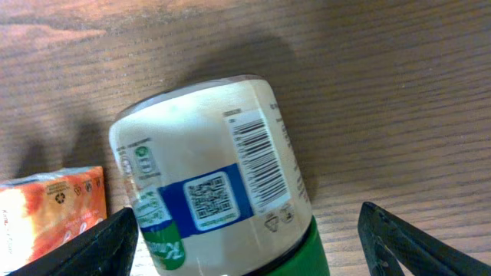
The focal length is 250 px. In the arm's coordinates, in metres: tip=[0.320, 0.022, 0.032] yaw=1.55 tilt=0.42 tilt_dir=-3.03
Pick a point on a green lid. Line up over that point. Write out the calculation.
Green lid: at (308, 263)
Where the gripper would land: (242, 228)
Offset right in the image ≈ 0.022 m
Offset up in the image ≈ -0.007 m
Image right, in the arm's axes = (cos(yaw), sin(yaw)) = (cos(1.55), sin(1.55)) = (0.021, 1.000)
Image up, in the arm's axes = (-sin(yaw), cos(yaw)) = (-1.000, 0.021)
Move = offset right × image right + offset up × image up = 0.022 × (0.021, 1.000) + (-0.007) × (-1.000, 0.021) = (0.007, 0.022) m
New position = tip + move = (0.320, 0.022) + (0.007, 0.022) = (0.327, 0.044) m
Distance to move = √(0.007² + 0.022²) = 0.023 m
Lined up already (within 0.02 m)? 0.023 ≥ 0.02, so no
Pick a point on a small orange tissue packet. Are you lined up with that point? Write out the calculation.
Small orange tissue packet: at (51, 202)
Where the gripper would land: (242, 228)
Offset right in the image ≈ -0.082 m
Offset up in the image ≈ 0.006 m
Image right, in the arm's axes = (cos(yaw), sin(yaw)) = (cos(1.55), sin(1.55)) = (0.021, 1.000)
Image up, in the arm's axes = (-sin(yaw), cos(yaw)) = (-1.000, 0.021)
Move = offset right × image right + offset up × image up = -0.082 × (0.021, 1.000) + 0.006 × (-1.000, 0.021) = (-0.008, -0.082) m
New position = tip + move = (0.320, 0.022) + (-0.008, -0.082) = (0.312, -0.060) m
Distance to move = √((-0.008)² + (-0.082)²) = 0.082 m
Lined up (within 0.02 m)? 0.082 ≥ 0.02, so no
